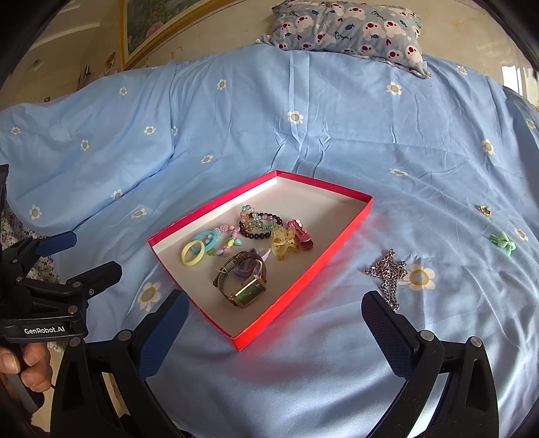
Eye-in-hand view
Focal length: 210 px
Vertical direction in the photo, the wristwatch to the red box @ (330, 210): up.
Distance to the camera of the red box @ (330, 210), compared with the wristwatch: farther.
